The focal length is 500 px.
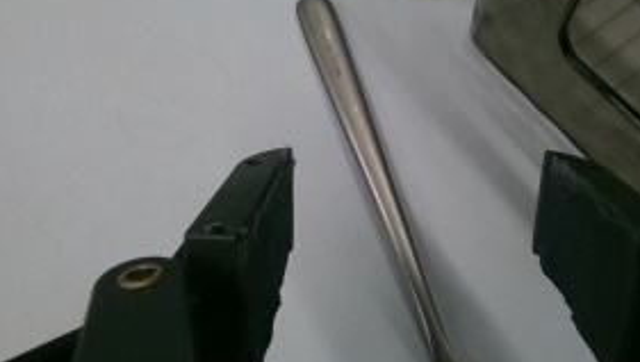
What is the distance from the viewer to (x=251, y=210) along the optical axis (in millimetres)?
77

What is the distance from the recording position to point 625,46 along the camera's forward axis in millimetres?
155

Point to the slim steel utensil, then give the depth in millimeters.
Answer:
(370, 149), 156 millimeters

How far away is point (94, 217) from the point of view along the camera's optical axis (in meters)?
0.161

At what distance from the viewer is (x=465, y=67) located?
6.35 inches

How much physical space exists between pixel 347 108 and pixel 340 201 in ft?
0.104

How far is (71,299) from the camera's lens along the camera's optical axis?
0.501 ft

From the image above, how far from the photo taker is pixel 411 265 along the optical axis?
0.466ft

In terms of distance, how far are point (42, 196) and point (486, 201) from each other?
0.456 feet

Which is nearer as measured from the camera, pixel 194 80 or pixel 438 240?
pixel 438 240

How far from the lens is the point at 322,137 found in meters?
0.160

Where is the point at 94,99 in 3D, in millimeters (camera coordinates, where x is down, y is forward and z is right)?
(-28, 175, -77)

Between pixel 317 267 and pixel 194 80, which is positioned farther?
pixel 194 80

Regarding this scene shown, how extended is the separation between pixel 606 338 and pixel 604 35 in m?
0.125

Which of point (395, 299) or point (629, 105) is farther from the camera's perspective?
point (395, 299)

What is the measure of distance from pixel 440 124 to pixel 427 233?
36 millimetres

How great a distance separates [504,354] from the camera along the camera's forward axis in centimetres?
13.1

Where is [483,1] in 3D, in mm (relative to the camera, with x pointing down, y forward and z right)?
(-55, 144, 50)
